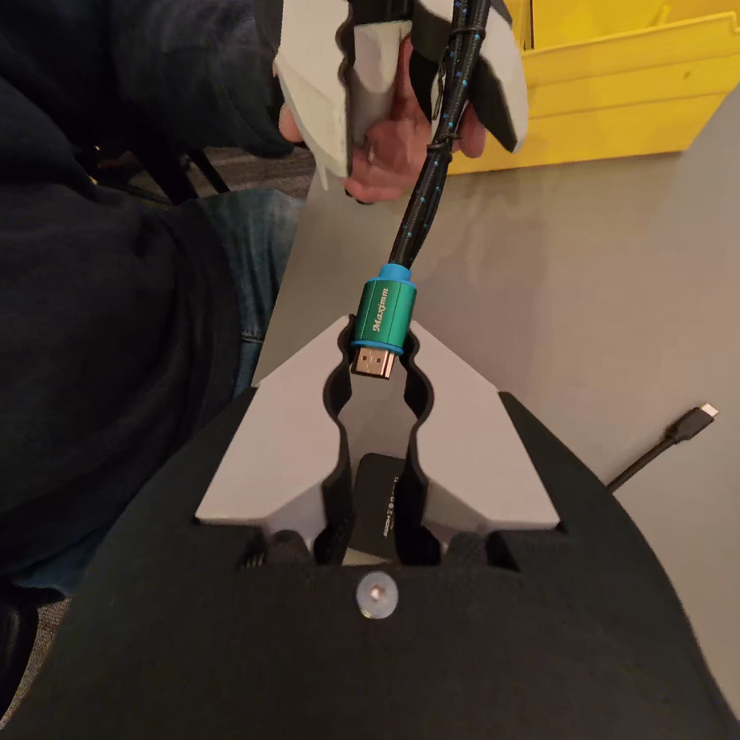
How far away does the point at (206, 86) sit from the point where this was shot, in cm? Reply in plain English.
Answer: 27.7 cm.
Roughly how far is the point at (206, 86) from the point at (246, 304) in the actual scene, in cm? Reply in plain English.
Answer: Best guess: 18.6 cm.
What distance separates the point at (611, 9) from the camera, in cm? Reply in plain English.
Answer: Roughly 33.9 cm.
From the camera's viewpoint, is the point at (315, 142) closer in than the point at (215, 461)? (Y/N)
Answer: N
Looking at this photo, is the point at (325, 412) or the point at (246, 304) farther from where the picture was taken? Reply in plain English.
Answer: The point at (246, 304), it's more distant.
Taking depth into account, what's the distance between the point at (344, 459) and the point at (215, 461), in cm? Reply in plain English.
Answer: Around 2.7 cm.
